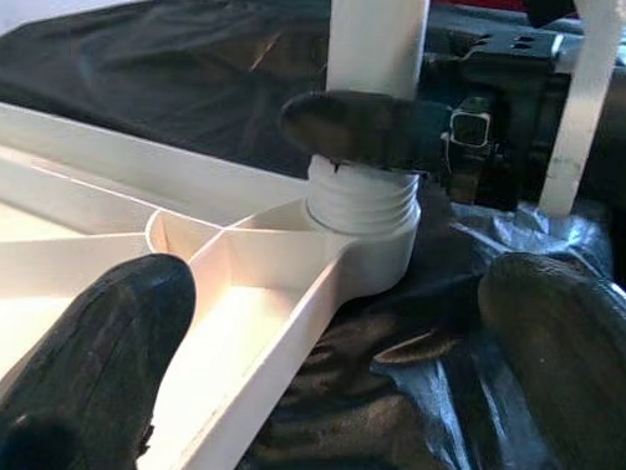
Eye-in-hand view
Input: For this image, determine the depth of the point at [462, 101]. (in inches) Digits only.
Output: 7.0
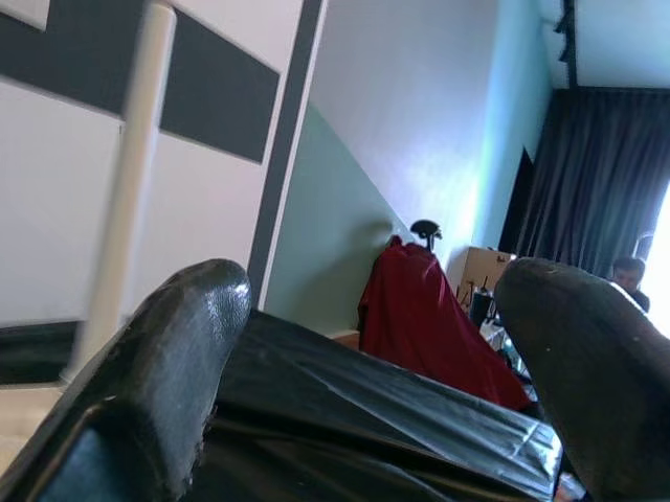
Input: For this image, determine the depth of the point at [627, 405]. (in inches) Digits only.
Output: 2.5
